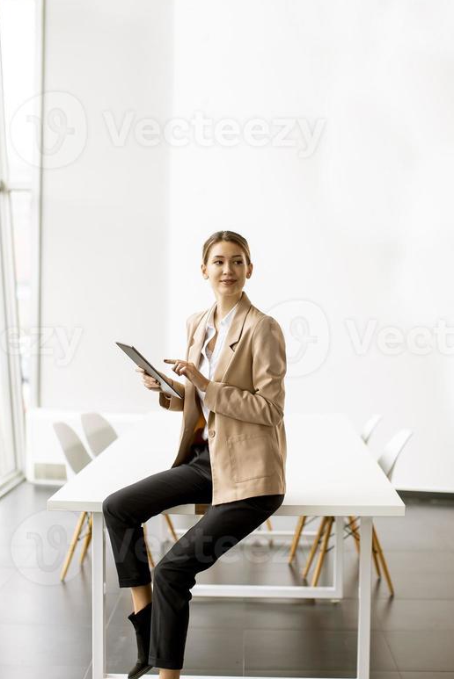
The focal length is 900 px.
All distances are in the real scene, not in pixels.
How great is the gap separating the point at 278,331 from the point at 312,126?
3.87m

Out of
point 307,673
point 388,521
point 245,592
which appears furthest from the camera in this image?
point 388,521

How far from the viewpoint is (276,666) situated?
358 cm

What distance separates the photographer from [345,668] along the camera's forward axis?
3.57 m

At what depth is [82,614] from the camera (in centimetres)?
413

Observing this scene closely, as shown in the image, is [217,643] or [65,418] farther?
[65,418]

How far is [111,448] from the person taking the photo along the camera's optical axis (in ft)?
14.0

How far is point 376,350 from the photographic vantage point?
22.1 feet

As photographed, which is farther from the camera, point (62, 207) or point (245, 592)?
point (62, 207)

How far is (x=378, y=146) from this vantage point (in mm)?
6634

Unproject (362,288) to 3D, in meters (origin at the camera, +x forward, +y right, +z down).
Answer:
(6.71, 1.01, -0.38)

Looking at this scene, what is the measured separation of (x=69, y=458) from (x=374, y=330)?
9.89 feet

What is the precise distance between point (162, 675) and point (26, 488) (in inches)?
158

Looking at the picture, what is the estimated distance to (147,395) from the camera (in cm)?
693

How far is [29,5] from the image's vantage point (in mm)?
6982

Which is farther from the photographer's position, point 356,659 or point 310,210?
point 310,210

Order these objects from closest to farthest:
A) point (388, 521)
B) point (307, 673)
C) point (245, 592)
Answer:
point (307, 673) < point (245, 592) < point (388, 521)

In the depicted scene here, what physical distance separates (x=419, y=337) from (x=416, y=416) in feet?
1.94

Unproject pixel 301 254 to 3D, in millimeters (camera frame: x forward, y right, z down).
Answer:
(6760, 556, -639)

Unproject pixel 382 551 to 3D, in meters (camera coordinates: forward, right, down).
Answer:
(5.07, 0.87, 1.20)

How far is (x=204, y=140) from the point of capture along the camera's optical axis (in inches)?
267

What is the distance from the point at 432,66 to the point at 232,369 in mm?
4221

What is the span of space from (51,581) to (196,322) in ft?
6.29
